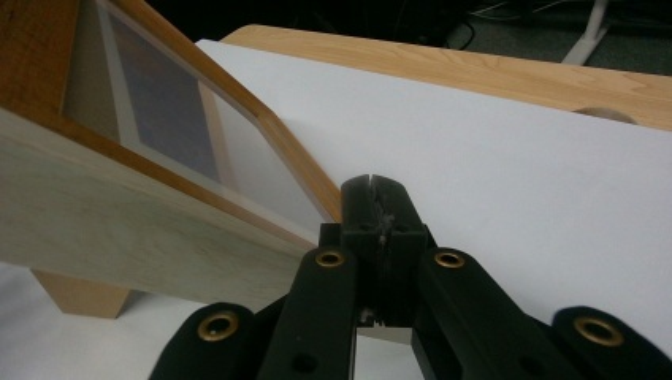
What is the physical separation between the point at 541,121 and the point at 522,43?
1.459 meters

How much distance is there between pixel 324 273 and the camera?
68mm

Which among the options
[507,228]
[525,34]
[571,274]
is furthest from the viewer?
[525,34]

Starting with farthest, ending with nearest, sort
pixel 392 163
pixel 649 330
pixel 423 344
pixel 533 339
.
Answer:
pixel 392 163 > pixel 649 330 > pixel 423 344 > pixel 533 339

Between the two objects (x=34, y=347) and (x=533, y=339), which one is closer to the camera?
(x=533, y=339)

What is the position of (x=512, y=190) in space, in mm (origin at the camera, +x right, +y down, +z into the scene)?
(118, 1, 228)

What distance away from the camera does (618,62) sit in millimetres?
1262

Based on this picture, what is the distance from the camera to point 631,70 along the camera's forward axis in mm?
1218

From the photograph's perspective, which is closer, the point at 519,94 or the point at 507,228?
the point at 507,228

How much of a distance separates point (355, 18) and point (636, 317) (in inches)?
61.90

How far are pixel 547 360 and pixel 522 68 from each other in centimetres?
37.1

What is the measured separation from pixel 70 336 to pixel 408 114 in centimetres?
30.3

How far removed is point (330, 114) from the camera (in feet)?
1.092

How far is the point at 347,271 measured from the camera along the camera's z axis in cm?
6.8

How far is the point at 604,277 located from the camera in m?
0.179

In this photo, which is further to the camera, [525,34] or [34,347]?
[525,34]

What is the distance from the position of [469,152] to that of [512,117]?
0.053m

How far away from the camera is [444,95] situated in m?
0.314

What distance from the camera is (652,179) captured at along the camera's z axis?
21.1cm

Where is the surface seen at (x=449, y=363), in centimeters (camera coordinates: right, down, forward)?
(2.2, 3.4, 6.6)

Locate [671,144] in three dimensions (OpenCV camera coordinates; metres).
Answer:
(0.221, -0.029, 0.226)

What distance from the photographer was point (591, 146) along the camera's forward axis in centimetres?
23.9

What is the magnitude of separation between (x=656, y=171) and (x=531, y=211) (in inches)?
3.23
